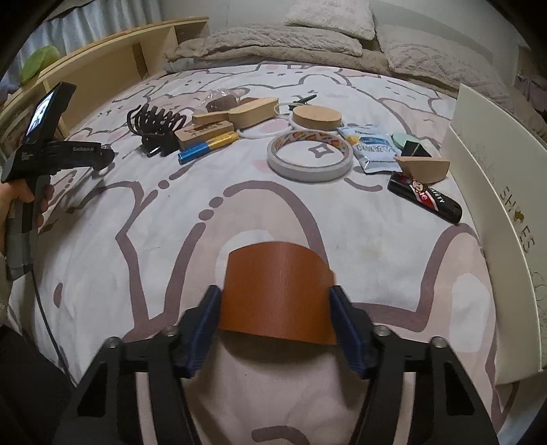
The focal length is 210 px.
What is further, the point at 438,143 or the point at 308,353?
the point at 438,143

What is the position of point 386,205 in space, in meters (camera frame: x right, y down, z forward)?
(0.093, -0.026, 0.160)

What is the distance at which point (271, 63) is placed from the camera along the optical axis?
22.48 inches

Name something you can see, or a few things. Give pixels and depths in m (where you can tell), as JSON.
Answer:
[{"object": "white tape ring", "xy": [309, 157]}, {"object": "sachet", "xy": [374, 149], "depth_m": 0.198}, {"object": "blue-and-yellow tube", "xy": [205, 145], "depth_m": 0.229}, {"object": "round wooden lid", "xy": [318, 118], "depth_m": 0.229}, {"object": "orange-brown sheet", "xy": [277, 274], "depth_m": 0.098}, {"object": "black tube", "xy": [424, 202], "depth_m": 0.152}]

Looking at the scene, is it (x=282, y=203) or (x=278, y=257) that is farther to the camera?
(x=282, y=203)

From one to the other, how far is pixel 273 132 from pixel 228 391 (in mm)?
262

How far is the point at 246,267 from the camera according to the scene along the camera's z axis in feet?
0.34

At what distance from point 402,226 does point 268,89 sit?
15.90 inches

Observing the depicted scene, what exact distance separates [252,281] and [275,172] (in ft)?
0.41

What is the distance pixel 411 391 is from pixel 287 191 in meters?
0.17

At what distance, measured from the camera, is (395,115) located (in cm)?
27.9

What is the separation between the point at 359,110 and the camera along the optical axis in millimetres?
281

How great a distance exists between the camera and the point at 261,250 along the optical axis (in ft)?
0.35

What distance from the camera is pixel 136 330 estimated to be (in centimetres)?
10.6

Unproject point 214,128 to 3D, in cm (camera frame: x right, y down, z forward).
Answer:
(-8.2, -14.4, 24.8)

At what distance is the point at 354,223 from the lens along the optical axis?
5.95 inches

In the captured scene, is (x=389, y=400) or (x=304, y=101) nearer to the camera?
(x=389, y=400)

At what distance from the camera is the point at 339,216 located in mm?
156
